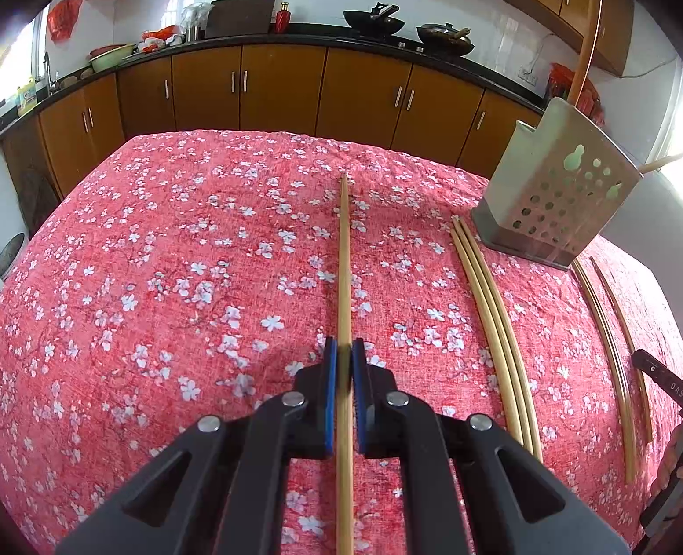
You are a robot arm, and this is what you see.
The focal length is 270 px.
**Question:** Distance of point 345,90 from the lens in cm? Reply in plain English.
**Answer:** From the lens, point 345,90 is about 100.9 centimeters away.

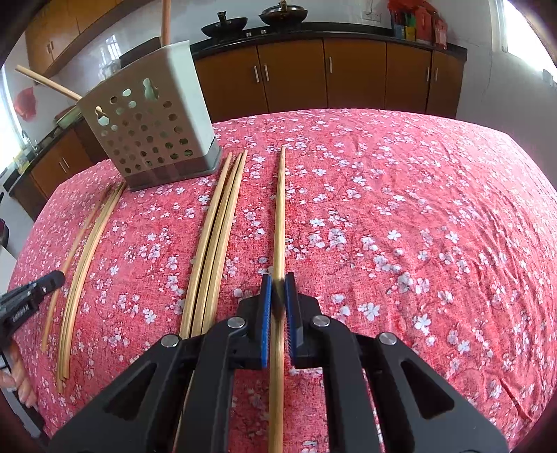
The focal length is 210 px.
**Question:** Distance of point 242,220 from the lens in cm? Reply in plain English.
**Answer:** From the lens, point 242,220 is about 17.0 centimeters away.

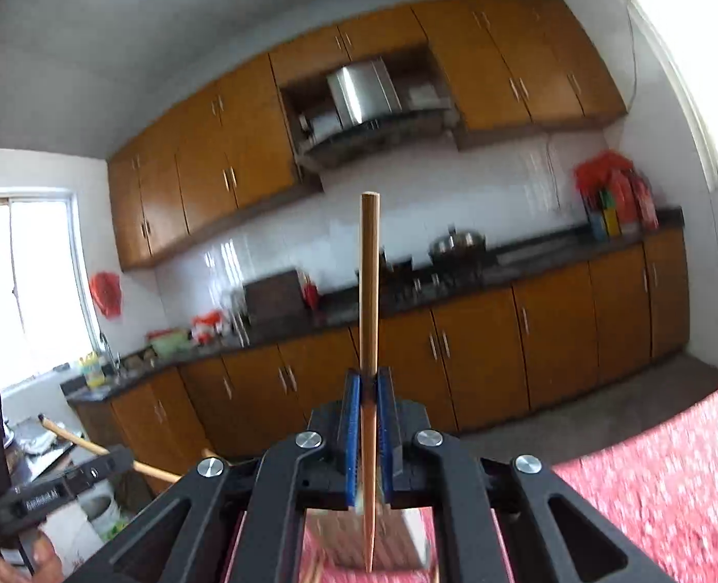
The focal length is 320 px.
**Question:** Distance of point 354,83 from the lens in cm? Reply in plain English.
**Answer:** From the lens, point 354,83 is about 151.4 centimeters away.

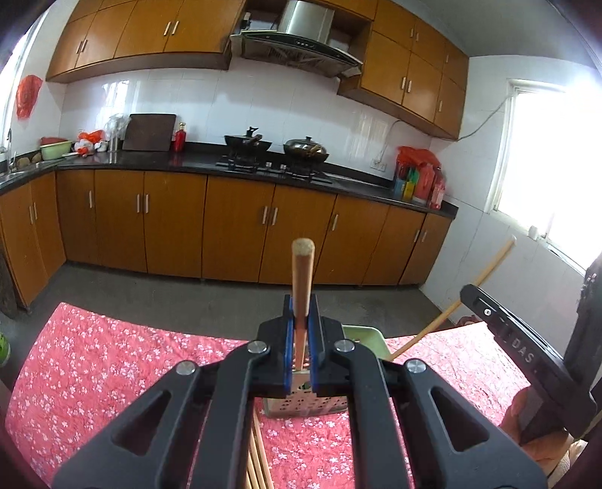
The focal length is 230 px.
**Question:** Distance of point 359,304 from the lens in cm? Reply in plain English.
**Answer:** From the lens, point 359,304 is about 164.2 centimeters away.

